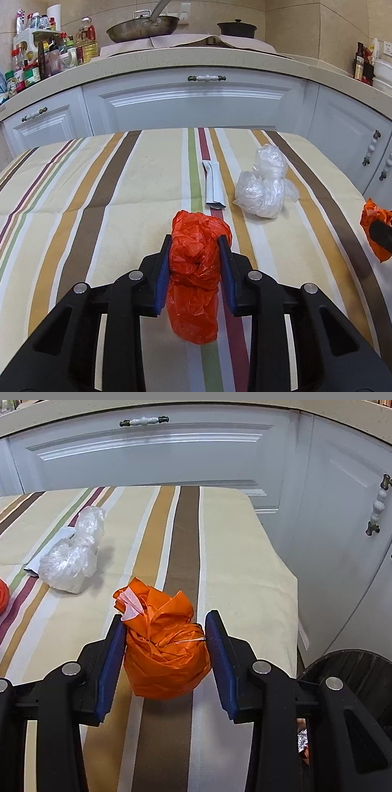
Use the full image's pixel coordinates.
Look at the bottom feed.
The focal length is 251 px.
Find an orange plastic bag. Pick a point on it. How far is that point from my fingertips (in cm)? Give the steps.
Where the fingertips would meet: pixel (167, 628), depth ≈ 12.9 cm
Orange plastic bag: pixel (166, 652), depth ≈ 9.6 cm
Forward = object depth - fingertip depth = 9.6 - 12.9 = -3.3 cm
Right of the fingertips ≈ -0.1 cm
Down from the fingertips ≈ 0.1 cm
Straight-line distance = sqrt(forward^2 + right^2 + down^2) = sqrt((-3.3)^2 + (-0.1)^2 + 0.1^2) = 3.3 cm
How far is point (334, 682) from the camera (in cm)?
6.0
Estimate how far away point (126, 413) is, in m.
0.525
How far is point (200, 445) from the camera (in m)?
0.587
